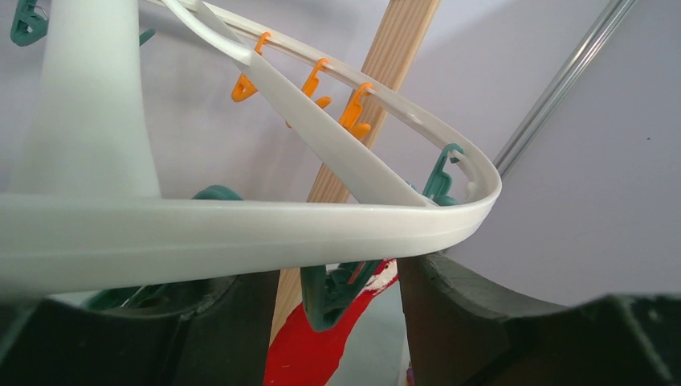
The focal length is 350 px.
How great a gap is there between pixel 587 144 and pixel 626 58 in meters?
0.165

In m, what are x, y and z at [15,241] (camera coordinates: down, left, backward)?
(0.009, 0.060, -0.063)

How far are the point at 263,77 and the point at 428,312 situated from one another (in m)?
0.152

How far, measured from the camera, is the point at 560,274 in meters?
0.662

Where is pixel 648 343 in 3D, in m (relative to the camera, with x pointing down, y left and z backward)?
(0.014, -0.028, -0.032)

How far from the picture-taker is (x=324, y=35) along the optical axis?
473 millimetres

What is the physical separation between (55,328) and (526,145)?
85.5 cm

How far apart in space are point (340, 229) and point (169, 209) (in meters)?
0.045

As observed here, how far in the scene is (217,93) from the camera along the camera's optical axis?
1.541 ft

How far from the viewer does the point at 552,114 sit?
2.378 ft

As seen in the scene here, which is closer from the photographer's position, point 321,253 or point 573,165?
point 321,253

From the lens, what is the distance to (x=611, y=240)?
0.605 meters

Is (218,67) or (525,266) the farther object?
(525,266)

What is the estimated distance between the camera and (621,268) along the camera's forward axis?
58.8 centimetres

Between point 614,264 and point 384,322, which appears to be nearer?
point 614,264

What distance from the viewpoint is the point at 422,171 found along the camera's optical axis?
0.717m

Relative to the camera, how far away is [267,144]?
1.784 ft

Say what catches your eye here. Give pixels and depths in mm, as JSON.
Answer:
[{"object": "dangling teal plastic clothespin", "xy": [333, 293], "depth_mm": 136}]
